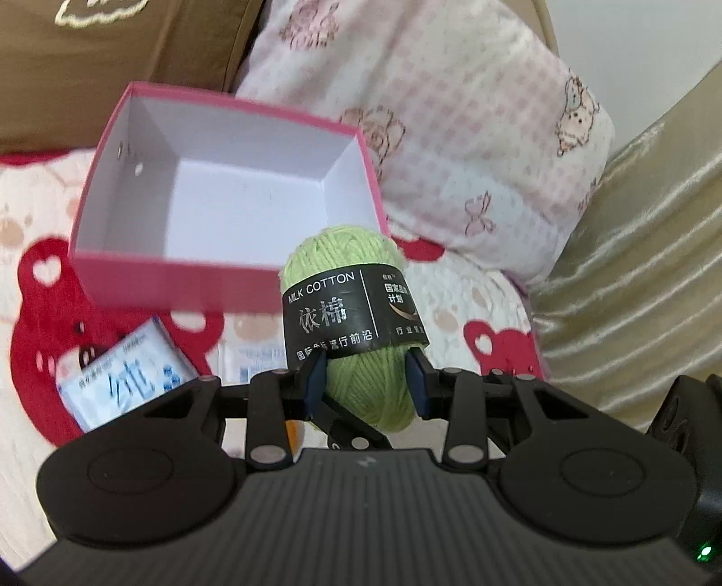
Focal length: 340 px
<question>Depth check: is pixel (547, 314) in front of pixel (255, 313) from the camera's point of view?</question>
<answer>no</answer>
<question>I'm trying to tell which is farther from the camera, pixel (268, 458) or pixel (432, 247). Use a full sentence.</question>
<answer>Comparing pixel (268, 458) with pixel (432, 247), the object at greater depth is pixel (432, 247).</answer>
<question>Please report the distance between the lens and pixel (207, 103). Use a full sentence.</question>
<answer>Pixel (207, 103) lies at roughly 296 millimeters from the camera.</answer>
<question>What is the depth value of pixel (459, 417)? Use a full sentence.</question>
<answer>The camera is separated from pixel (459, 417) by 76 millimeters.</answer>
